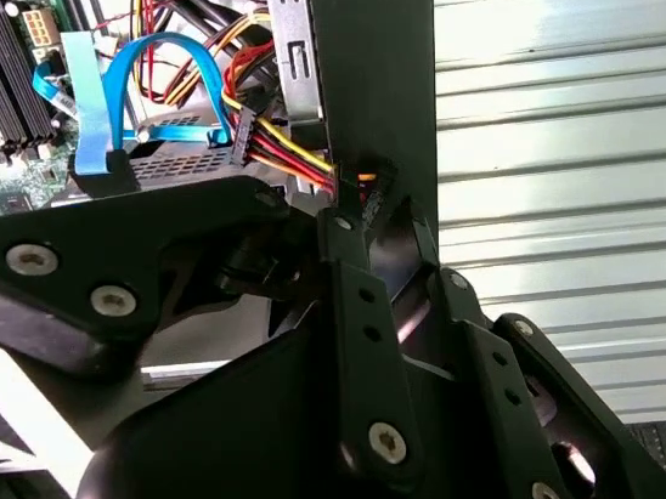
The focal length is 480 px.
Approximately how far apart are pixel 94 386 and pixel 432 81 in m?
0.125

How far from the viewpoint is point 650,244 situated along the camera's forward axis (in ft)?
1.250

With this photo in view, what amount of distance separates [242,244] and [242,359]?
0.035 meters

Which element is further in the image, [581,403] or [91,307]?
[581,403]

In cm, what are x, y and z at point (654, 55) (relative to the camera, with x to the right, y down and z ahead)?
(20.9, -12.6, 30.6)

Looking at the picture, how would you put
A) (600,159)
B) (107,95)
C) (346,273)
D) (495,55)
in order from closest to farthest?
(346,273)
(107,95)
(495,55)
(600,159)

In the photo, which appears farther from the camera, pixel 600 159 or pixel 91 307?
pixel 600 159

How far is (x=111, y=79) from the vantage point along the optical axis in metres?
0.132

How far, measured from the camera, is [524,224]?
0.372 meters

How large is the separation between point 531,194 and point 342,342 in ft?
1.053

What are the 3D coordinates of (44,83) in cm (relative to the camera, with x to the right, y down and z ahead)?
(-15.4, -8.9, 25.4)

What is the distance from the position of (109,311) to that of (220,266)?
40 millimetres

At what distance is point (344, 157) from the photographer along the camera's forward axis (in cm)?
16.2

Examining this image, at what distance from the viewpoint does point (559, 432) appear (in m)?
0.103

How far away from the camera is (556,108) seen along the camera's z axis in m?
0.325

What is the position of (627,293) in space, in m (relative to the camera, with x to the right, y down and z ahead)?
(0.252, 0.037, 0.406)

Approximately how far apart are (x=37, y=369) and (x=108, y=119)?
0.077 metres

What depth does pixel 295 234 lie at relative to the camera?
11.9 centimetres

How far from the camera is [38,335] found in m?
0.066

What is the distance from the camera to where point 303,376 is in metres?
0.081

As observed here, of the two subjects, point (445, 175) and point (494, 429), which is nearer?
point (494, 429)

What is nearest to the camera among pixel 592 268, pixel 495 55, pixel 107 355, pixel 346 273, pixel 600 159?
pixel 107 355

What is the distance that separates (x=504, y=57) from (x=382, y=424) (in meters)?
0.300
